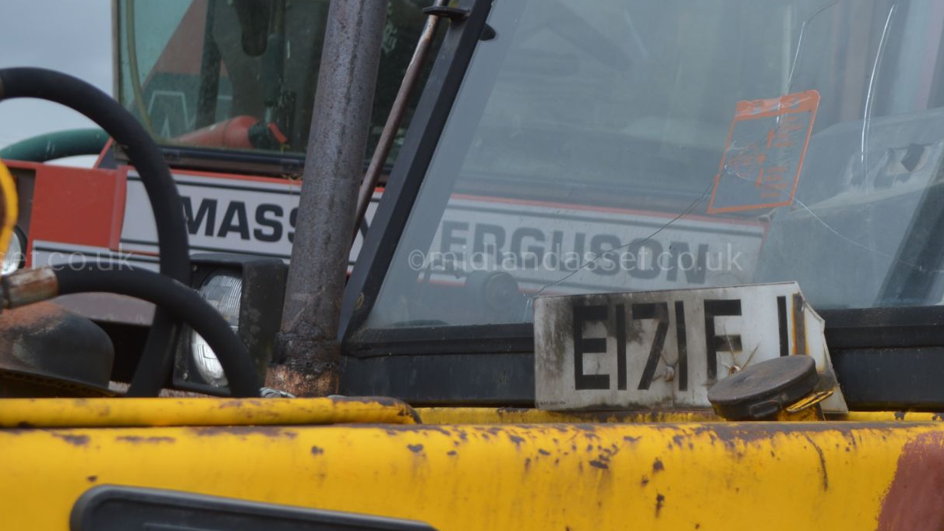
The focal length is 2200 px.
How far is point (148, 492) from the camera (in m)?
1.36
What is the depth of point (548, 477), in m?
1.51
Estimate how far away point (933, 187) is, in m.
1.97
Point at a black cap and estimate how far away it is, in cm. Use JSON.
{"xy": [765, 389], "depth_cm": 177.5}
